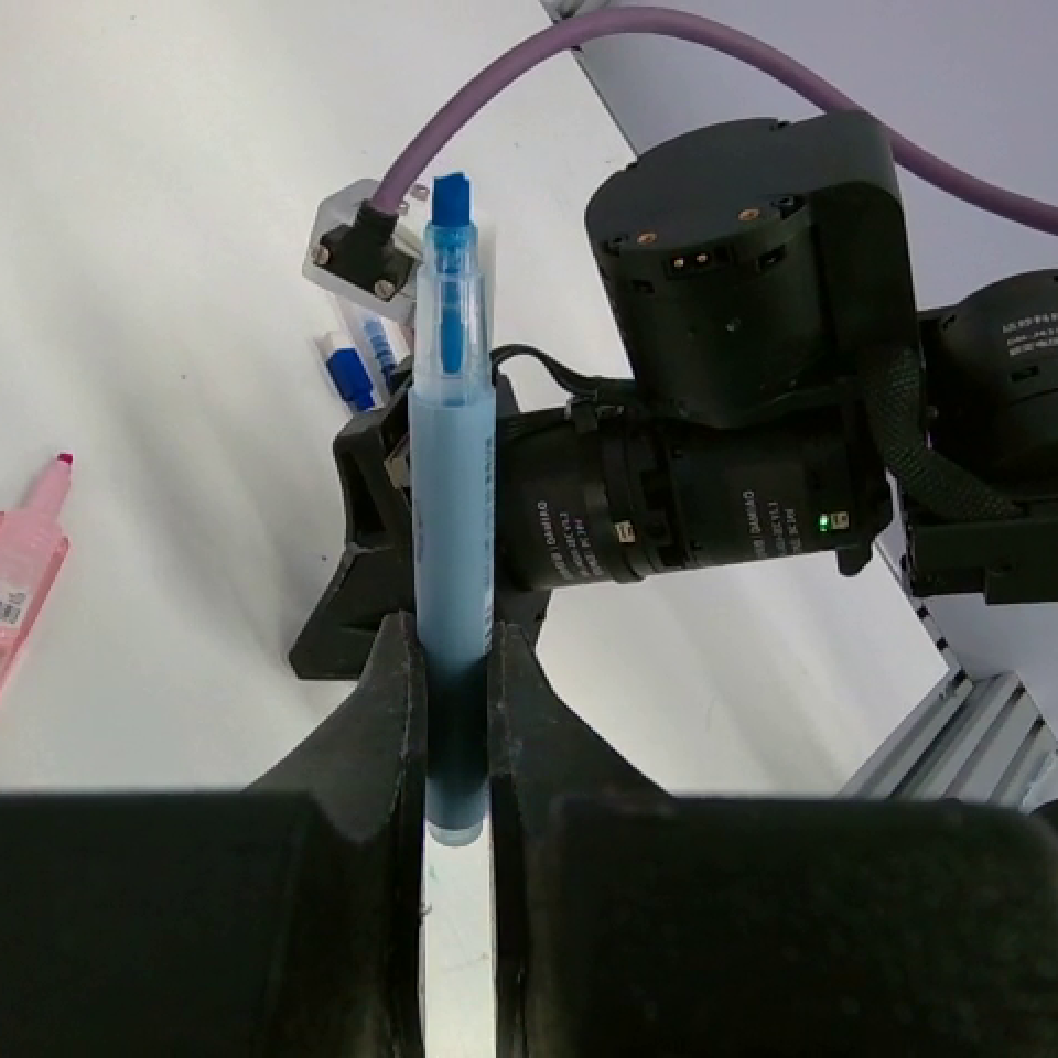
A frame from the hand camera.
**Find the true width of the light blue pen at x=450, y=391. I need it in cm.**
About 1.0cm across.

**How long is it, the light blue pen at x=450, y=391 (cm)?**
Approximately 9.2cm.

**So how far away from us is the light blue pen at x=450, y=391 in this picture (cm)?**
About 10.4cm.

